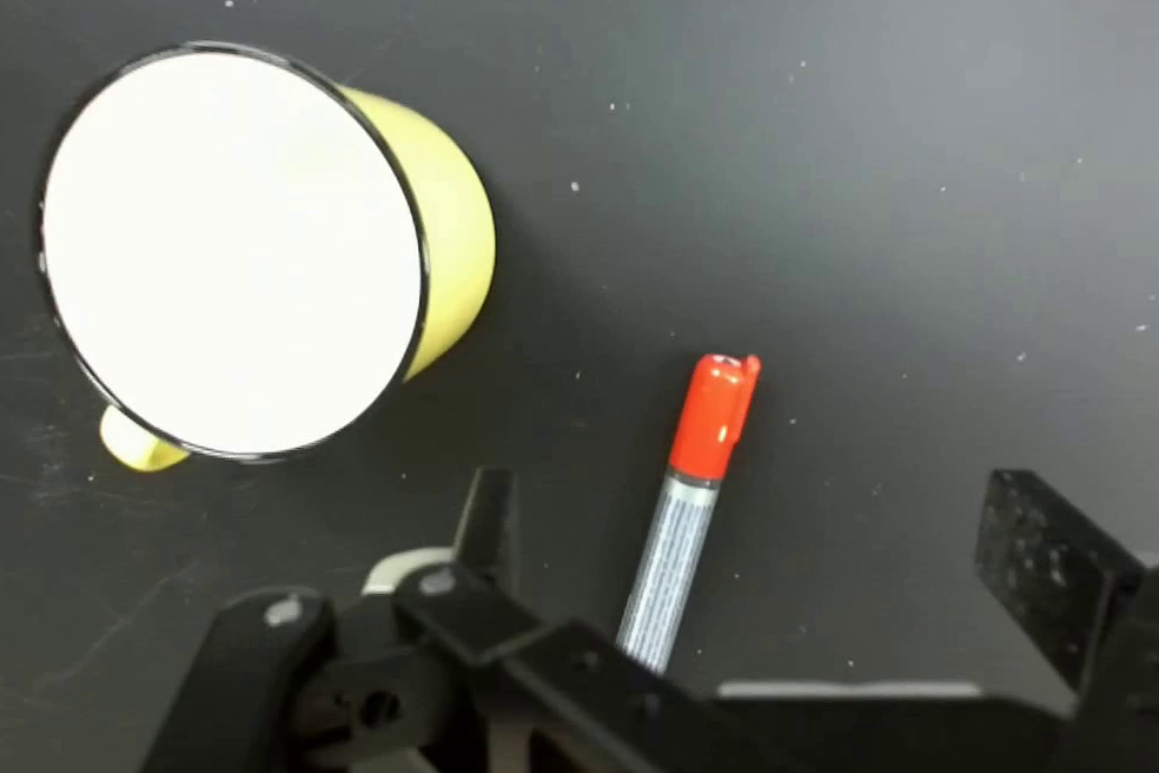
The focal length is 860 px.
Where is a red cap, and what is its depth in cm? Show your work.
Location: (716, 402)
Edge pixels: (695, 476), (730, 357)
Size in pixels = sqrt((730 - 695)**2 + (476 - 357)**2) = 124 px
True size ~ 3.8 cm
Depth = focal length * true size / size in pixels = 860 * 3.8 / 124 = 26.4 cm
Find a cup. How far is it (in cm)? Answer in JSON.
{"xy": [266, 225], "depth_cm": 19.5}
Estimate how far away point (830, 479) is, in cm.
28.0
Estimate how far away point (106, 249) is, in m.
0.202
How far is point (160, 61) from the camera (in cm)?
18.8
